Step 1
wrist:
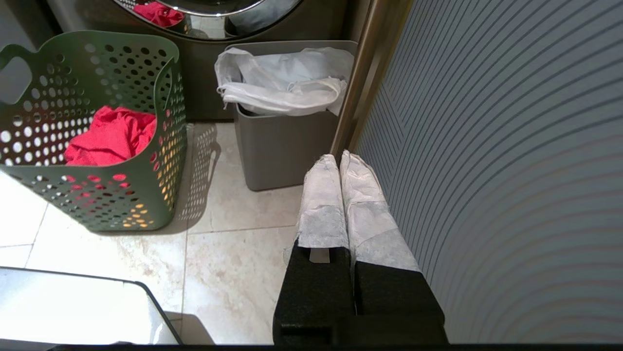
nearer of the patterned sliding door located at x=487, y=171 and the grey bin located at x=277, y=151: The patterned sliding door.
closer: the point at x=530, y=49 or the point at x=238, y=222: The point at x=530, y=49.
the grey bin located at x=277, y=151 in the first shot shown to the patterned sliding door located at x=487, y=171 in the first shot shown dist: 504 millimetres.
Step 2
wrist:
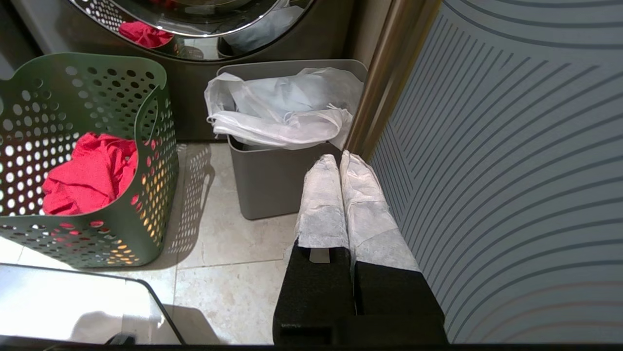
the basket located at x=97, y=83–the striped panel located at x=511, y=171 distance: 806 millimetres.
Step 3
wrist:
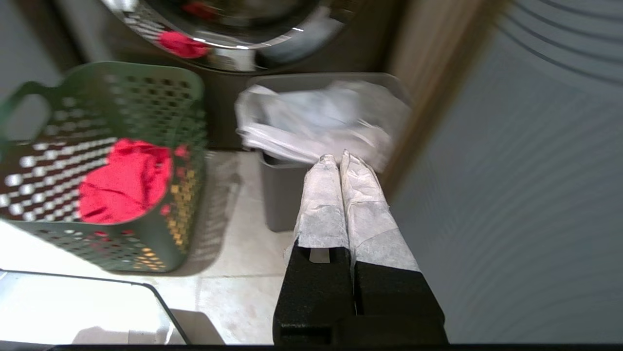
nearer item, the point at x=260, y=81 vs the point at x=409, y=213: The point at x=409, y=213.
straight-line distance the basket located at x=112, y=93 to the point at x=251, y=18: 364 millimetres.
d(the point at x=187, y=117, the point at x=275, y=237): 369 millimetres.
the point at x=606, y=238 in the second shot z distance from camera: 187 millimetres.
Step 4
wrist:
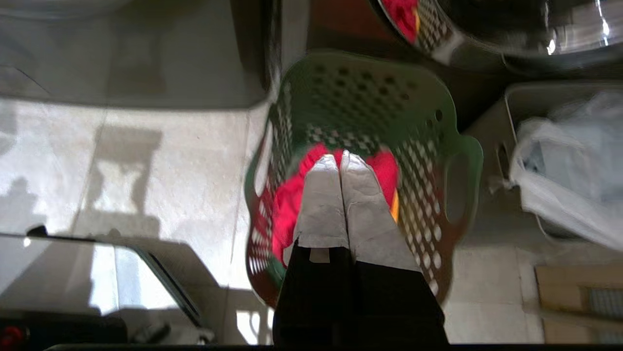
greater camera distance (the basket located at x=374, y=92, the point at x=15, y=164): The point at x=15, y=164.
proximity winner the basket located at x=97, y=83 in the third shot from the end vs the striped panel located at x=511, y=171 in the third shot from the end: The striped panel.
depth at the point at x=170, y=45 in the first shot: 727 millimetres.
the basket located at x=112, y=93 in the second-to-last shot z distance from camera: 707 millimetres.
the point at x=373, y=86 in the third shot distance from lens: 704 millimetres.
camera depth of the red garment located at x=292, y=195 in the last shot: 552 millimetres.
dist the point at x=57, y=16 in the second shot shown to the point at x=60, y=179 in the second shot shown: 316 millimetres.
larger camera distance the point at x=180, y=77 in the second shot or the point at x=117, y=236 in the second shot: The point at x=180, y=77 in the second shot.
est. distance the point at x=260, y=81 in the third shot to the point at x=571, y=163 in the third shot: 601 millimetres.
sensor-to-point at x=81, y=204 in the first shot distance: 606 millimetres.
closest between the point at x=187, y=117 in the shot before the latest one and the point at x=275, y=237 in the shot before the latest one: The point at x=187, y=117 in the shot before the latest one.
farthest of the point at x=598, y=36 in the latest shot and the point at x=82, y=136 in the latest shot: The point at x=82, y=136 in the latest shot.
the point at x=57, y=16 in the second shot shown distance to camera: 608 millimetres.
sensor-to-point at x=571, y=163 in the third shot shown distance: 230 millimetres.
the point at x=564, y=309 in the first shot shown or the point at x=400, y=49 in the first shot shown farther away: The point at x=400, y=49 in the first shot shown.
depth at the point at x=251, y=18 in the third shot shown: 633 millimetres.
